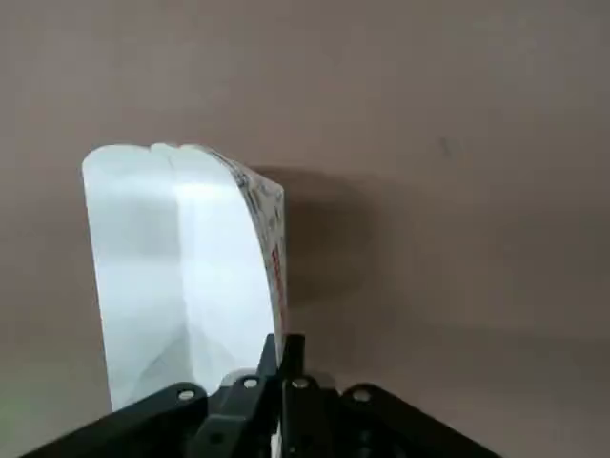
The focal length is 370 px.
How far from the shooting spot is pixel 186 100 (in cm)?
19.7

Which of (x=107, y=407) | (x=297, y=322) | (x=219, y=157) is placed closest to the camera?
(x=219, y=157)

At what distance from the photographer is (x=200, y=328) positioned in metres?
0.197

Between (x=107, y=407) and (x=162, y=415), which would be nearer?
(x=162, y=415)

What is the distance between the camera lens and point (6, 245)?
0.245 m

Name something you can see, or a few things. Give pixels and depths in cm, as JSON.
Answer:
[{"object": "box", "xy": [182, 259], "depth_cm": 19.2}]

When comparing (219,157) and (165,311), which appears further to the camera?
(165,311)

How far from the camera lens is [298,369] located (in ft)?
0.402

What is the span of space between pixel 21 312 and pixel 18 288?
0.018 meters

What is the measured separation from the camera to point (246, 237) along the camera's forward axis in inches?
7.40

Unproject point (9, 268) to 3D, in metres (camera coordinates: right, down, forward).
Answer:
(-0.203, 0.023, 0.250)

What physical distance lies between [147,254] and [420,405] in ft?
0.568

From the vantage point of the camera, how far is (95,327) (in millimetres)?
244

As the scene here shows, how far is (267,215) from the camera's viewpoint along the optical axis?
0.146 m

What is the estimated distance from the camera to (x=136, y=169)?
185 mm

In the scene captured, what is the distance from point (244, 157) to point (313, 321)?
0.322ft

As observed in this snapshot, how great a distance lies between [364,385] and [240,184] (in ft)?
0.264

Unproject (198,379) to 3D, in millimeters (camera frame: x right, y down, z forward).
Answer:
(-59, 79, 201)
